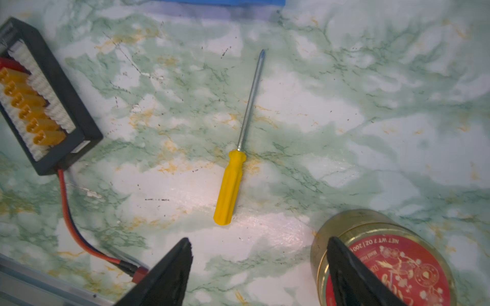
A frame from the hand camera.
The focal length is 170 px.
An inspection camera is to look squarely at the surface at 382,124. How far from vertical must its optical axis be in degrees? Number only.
0
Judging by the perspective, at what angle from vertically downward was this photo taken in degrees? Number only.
9
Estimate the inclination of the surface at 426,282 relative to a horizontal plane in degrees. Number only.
1
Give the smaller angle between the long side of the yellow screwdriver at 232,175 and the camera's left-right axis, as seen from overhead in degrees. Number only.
75
